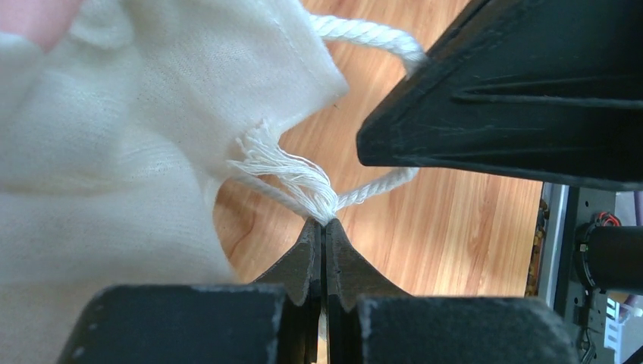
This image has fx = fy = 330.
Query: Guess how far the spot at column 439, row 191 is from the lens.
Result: About 255mm.
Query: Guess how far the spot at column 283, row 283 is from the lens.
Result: About 77mm.
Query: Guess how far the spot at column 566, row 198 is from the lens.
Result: About 338mm.
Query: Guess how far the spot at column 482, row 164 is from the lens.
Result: About 100mm.
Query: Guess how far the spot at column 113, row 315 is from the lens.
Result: About 32mm.
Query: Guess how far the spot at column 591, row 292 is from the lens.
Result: About 320mm.
